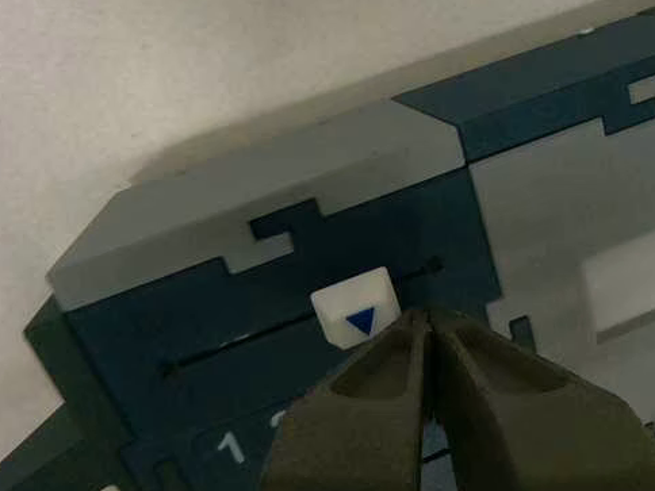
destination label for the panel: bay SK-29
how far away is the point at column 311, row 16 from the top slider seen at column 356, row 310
0.115 meters.

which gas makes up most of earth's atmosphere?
nitrogen

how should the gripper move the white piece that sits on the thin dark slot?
hold it lightly by its sides and slide it gently along the slot without pulling it up.

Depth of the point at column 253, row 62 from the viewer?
0.207 meters.

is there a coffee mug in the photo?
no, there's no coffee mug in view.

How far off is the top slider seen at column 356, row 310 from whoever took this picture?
0.144 meters.

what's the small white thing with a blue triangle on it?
a slider knob

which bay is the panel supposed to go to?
the panel should go to bay SK-29.

